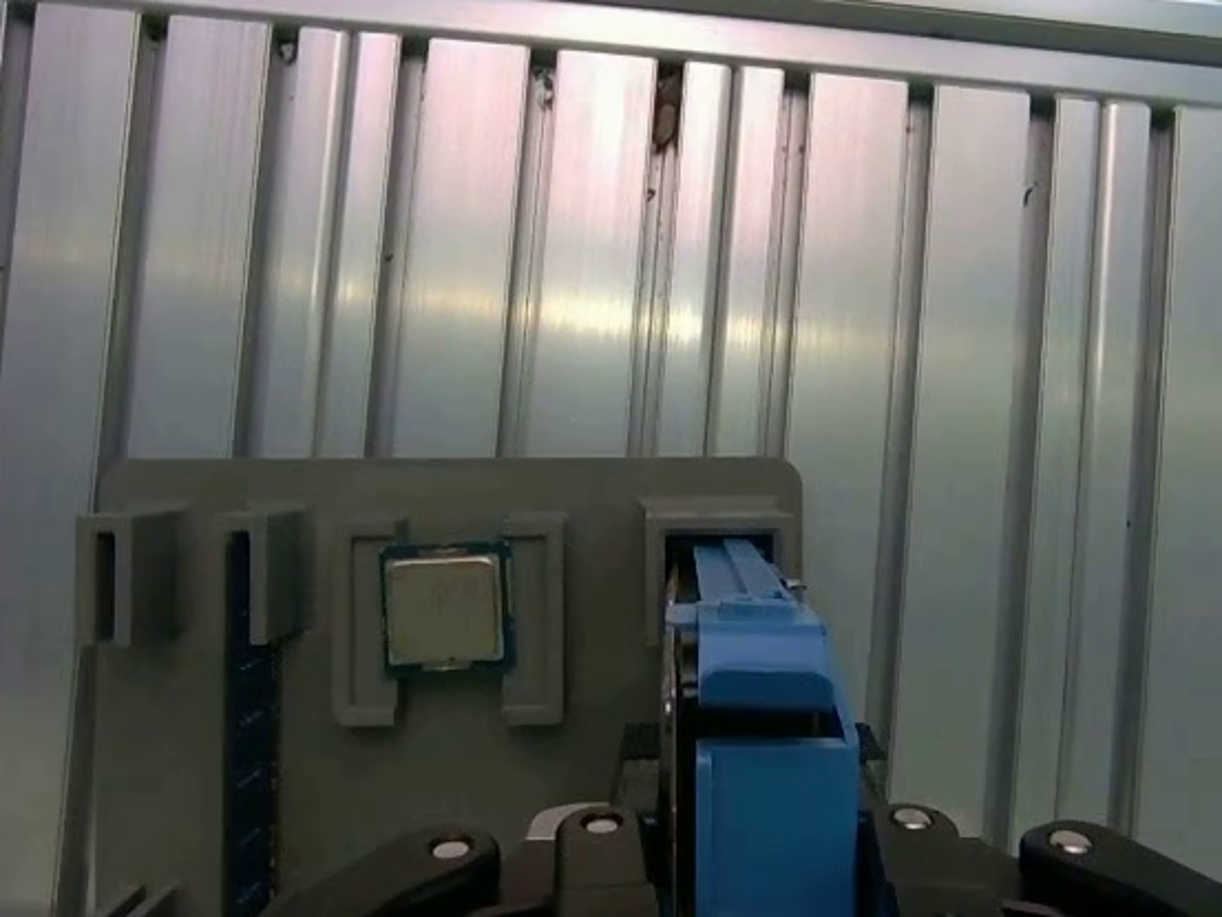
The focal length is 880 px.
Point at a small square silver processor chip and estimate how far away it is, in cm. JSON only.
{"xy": [445, 615], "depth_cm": 24.6}
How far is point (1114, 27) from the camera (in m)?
0.280
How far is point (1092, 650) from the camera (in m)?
0.276
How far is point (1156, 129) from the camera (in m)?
0.286
